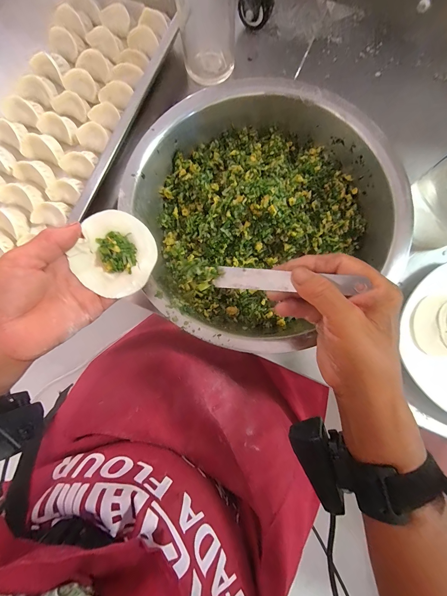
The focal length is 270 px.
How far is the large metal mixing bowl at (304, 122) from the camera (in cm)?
29.6
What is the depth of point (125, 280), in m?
0.223
